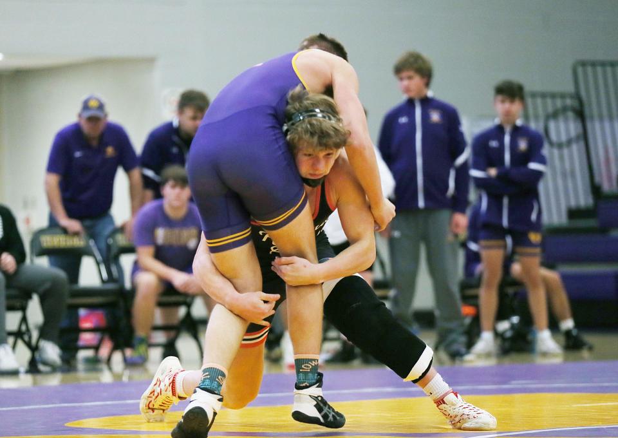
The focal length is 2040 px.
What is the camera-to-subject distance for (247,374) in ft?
22.7

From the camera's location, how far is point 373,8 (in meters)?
23.2

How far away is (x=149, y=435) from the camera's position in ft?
20.1

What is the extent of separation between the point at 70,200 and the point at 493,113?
9.82 metres

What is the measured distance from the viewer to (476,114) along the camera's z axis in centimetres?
2387

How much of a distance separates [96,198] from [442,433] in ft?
30.4

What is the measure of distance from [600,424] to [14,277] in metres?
7.50

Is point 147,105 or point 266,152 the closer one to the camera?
point 266,152

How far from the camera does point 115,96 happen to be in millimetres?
22234

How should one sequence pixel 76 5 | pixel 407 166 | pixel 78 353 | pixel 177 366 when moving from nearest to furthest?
pixel 177 366 < pixel 407 166 < pixel 78 353 < pixel 76 5

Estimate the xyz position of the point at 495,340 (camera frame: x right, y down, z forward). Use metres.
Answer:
(1.57, 1.02, 17.27)

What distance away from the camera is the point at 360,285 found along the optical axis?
22.2ft

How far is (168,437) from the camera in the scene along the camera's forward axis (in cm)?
602

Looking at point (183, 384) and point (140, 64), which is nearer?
point (183, 384)

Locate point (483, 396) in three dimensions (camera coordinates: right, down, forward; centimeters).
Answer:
(72, 74, 849)

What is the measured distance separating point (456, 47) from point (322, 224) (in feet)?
56.6

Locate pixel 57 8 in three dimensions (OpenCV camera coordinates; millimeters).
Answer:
(-2471, -2072, 20094)

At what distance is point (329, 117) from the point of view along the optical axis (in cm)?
606

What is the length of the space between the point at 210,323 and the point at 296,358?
0.39 meters

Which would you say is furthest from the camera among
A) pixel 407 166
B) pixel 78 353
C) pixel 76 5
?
pixel 76 5

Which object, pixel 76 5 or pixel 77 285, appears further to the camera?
pixel 76 5

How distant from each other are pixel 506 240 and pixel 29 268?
3.58 metres

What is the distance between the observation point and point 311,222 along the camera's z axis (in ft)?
20.7
